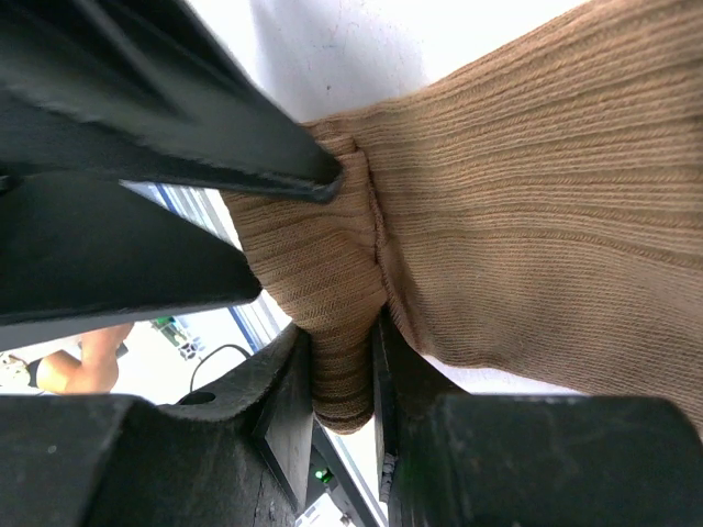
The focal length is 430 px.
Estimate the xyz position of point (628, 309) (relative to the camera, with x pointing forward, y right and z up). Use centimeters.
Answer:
(8.0, 5.0, -0.9)

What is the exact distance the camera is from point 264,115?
94 millimetres

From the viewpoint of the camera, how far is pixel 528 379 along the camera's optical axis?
0.377 ft

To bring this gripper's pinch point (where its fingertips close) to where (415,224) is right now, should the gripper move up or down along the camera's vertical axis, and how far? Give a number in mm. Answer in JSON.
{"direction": "up", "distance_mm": 28}

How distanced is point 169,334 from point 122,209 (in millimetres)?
781

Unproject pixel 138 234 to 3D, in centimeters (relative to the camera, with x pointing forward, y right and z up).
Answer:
(11.9, -6.1, 0.7)

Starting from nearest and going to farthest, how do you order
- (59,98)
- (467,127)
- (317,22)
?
(59,98) < (467,127) < (317,22)

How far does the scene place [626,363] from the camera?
85 mm

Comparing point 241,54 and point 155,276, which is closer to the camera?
point 155,276

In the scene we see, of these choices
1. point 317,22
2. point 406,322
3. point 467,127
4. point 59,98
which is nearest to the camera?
point 59,98

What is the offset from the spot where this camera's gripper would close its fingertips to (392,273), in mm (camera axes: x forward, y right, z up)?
(-25, 15, 15)

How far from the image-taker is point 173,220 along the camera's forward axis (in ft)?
0.42

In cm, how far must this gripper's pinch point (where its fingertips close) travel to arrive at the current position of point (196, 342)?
62.1

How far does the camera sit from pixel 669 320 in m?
0.08

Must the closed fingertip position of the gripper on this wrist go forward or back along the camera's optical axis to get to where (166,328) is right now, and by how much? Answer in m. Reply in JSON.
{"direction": "forward", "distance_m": 0.697}

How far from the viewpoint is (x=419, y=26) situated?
8.7 cm

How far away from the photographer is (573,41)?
6.4 cm

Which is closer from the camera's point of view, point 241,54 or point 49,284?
point 49,284

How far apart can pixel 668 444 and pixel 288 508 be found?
6.8cm

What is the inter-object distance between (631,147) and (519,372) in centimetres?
6.4

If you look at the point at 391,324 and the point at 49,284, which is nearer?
the point at 49,284

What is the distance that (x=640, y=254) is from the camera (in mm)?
72

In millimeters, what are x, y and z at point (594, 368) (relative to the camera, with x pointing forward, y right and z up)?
(91, 50, -23)

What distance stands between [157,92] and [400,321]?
8.6 centimetres

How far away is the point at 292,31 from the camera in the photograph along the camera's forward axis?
11.7 cm

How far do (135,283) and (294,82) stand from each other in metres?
0.07
